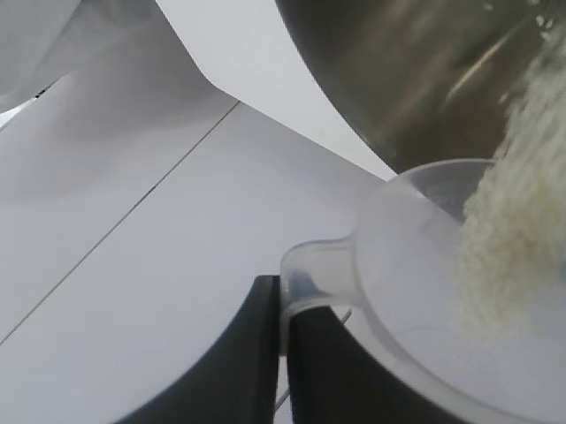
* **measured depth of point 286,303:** 10.6 cm
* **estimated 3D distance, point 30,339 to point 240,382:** 59.0 cm
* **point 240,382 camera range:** 7.2 cm
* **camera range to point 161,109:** 70.4 cm
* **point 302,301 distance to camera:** 10.2 cm
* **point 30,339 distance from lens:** 55.7 cm
